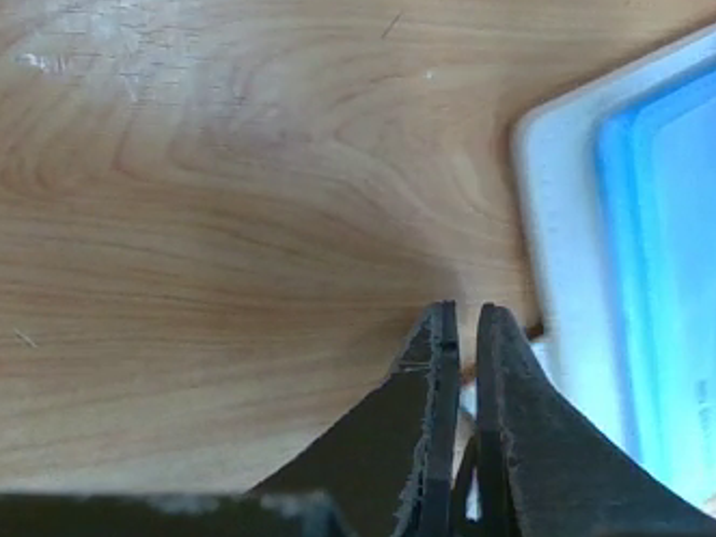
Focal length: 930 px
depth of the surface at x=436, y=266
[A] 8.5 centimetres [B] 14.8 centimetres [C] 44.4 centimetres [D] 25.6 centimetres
[B] 14.8 centimetres
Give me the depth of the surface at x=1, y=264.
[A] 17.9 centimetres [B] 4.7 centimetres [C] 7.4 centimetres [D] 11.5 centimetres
[D] 11.5 centimetres
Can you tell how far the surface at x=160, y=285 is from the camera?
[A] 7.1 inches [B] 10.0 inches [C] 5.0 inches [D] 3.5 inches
[C] 5.0 inches
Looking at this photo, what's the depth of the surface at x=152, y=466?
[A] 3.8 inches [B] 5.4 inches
[B] 5.4 inches
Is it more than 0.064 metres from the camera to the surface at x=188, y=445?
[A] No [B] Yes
[B] Yes
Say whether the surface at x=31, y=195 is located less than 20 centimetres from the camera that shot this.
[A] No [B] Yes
[B] Yes
